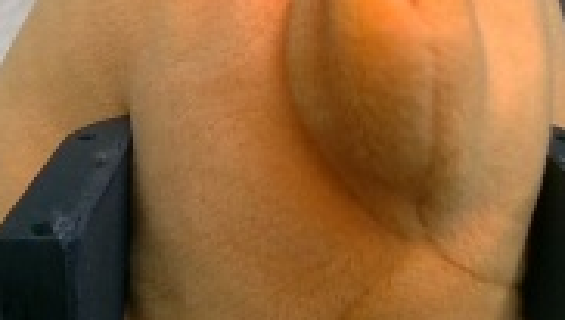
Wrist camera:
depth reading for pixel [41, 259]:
0.067 m
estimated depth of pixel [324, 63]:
0.073 m
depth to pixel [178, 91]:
0.081 m
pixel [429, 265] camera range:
0.081 m
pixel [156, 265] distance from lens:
0.086 m
